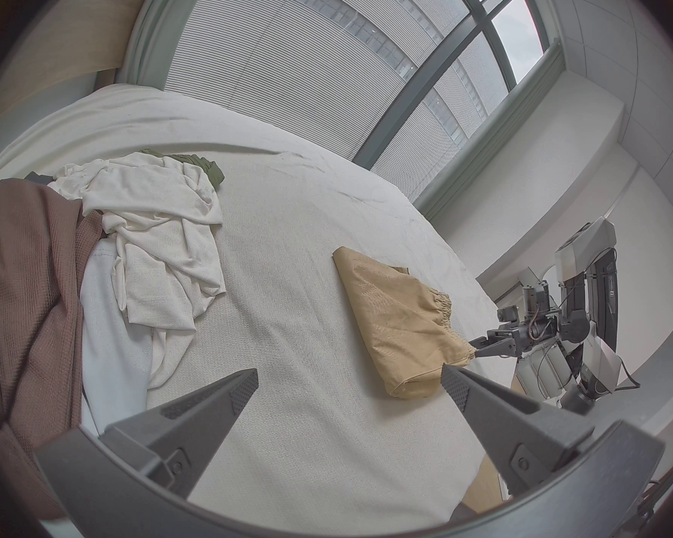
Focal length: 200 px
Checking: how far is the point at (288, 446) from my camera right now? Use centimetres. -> 13.3 cm
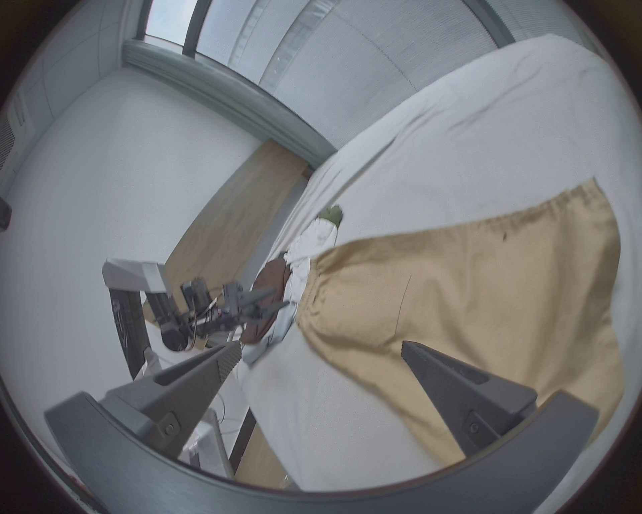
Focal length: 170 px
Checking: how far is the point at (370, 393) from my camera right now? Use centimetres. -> 18.5 cm
